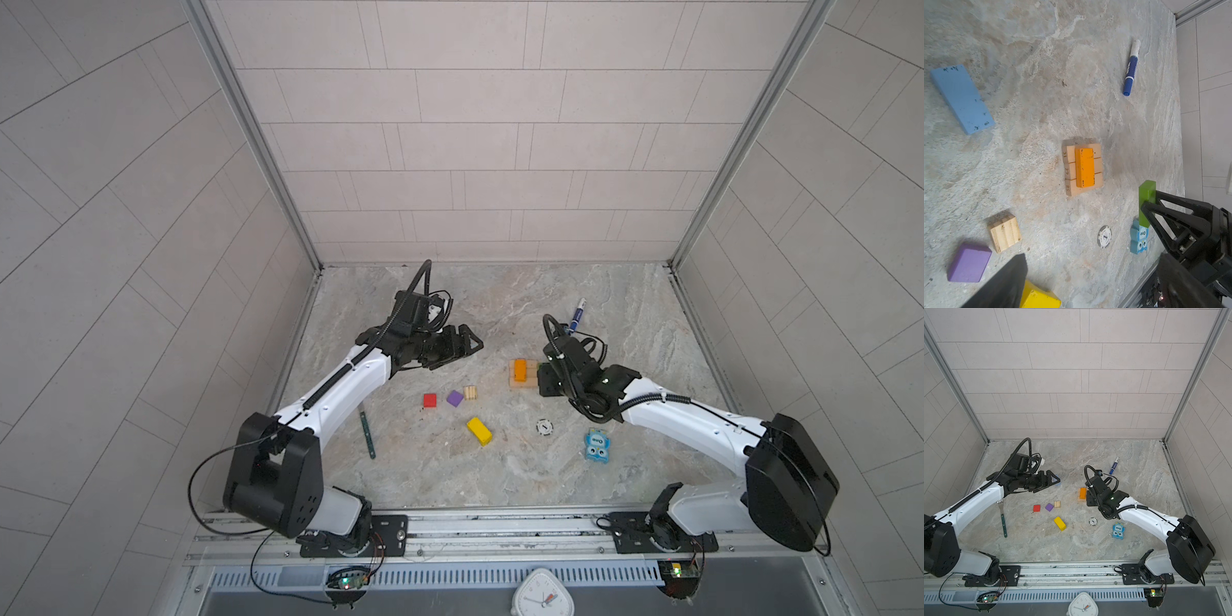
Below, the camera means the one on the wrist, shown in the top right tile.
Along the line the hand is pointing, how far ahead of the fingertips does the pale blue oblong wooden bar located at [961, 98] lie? 125 mm
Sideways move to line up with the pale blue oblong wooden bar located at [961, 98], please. 131 mm to the left
